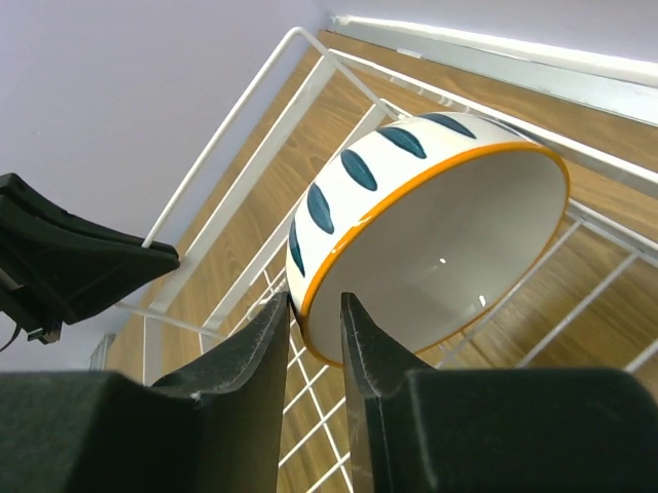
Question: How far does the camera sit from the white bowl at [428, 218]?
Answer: 7.1 inches

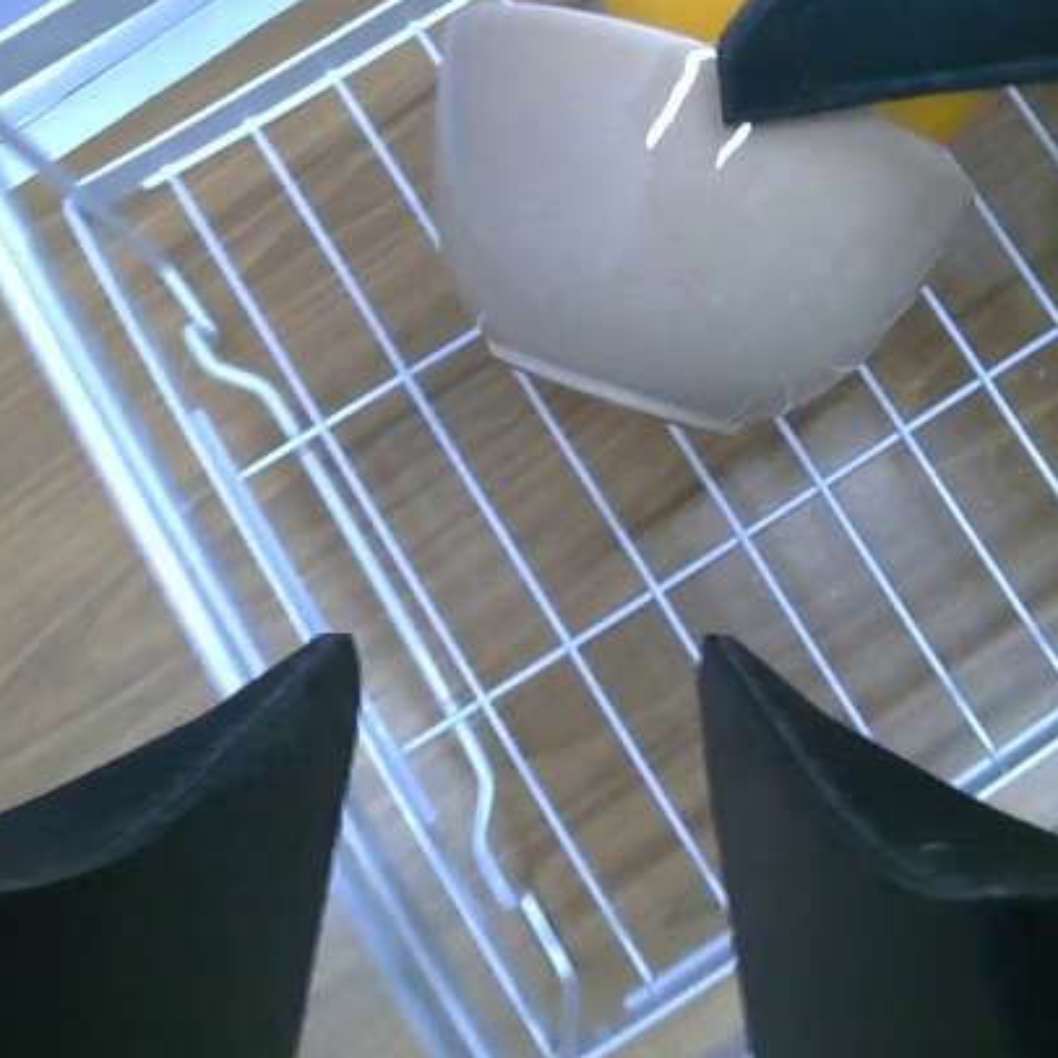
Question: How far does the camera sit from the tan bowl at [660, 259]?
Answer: 6.9 inches

